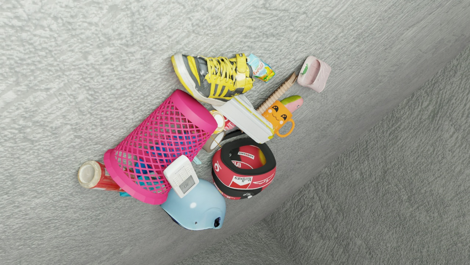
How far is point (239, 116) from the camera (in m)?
0.91
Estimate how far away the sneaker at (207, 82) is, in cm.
72.9
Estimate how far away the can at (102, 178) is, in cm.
87.2
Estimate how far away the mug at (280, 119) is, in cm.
108.2
